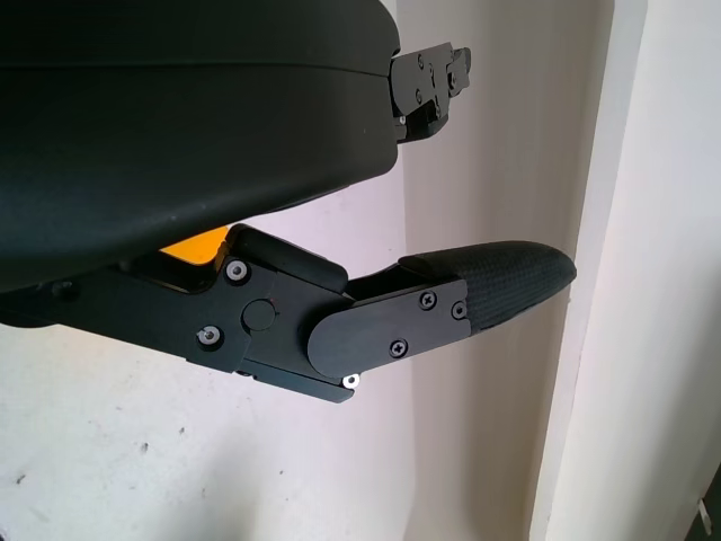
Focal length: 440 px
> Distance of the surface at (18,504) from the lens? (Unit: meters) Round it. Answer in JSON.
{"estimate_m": 0.15}
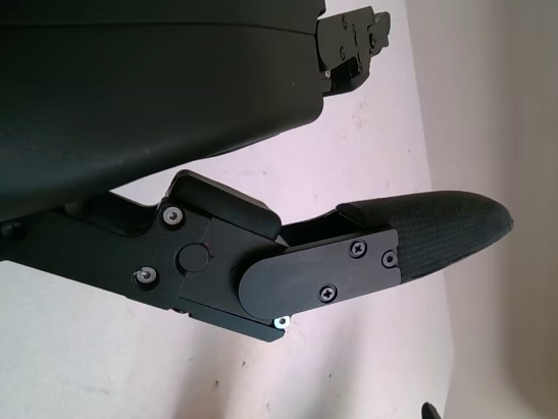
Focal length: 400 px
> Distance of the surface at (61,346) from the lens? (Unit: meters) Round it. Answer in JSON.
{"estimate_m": 0.16}
